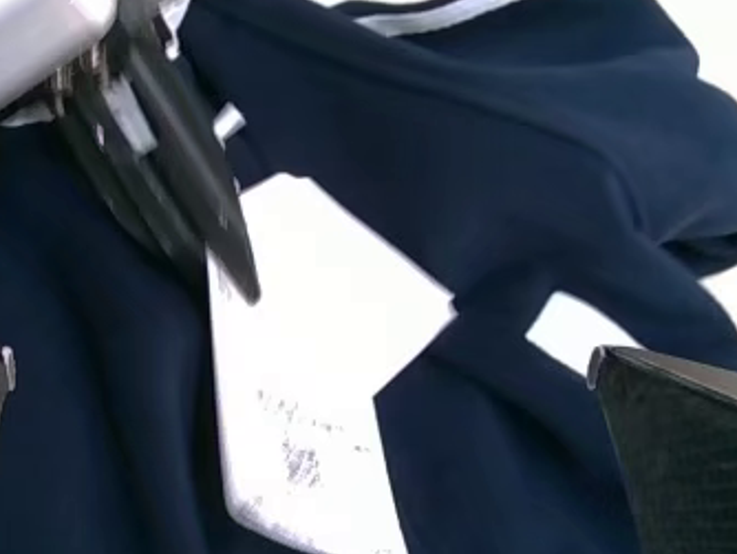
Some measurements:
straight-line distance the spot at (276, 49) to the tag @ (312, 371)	107 mm
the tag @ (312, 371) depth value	222 mm
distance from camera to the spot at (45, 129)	226 mm
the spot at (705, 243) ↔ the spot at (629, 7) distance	88 mm
